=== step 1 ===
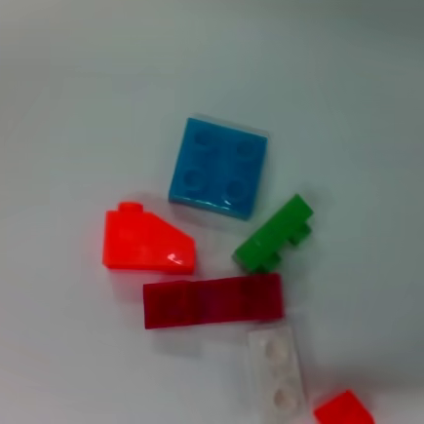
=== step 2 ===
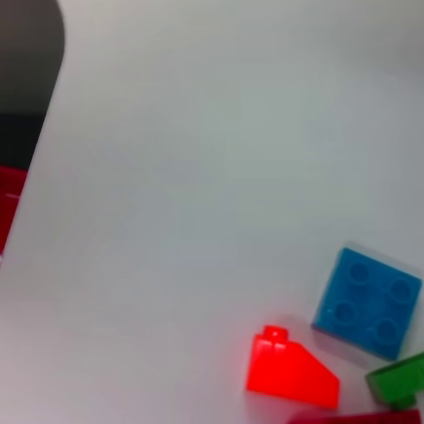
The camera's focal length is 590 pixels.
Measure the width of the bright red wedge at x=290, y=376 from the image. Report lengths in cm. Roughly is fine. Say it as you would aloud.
two centimetres
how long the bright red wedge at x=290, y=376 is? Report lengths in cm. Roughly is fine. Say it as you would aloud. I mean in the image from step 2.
three centimetres
